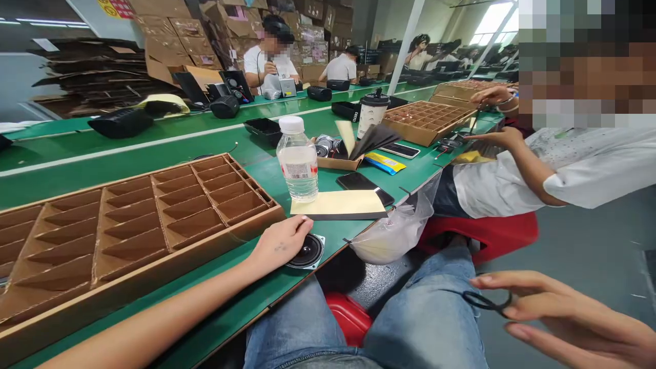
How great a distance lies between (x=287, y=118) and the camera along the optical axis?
0.687ft

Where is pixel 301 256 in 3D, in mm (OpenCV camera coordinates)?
(-41, 152, 252)

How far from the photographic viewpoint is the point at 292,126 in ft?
0.695

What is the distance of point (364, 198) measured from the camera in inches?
14.05

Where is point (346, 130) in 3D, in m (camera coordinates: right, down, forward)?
(0.052, -0.196, 0.431)

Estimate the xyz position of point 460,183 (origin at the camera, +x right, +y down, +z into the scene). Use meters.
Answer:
(0.523, -0.007, 0.626)

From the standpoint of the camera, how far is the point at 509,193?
537 millimetres

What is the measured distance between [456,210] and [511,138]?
1.177 ft

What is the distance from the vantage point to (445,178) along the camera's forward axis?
676 millimetres

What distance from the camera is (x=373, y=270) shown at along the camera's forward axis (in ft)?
2.859

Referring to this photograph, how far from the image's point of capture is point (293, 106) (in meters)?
1.361

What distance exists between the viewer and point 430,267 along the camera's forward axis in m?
0.662

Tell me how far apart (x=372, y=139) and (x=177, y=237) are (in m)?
0.477

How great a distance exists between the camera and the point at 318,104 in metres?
1.307

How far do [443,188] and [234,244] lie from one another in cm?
75.3

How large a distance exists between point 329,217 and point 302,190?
0.105m
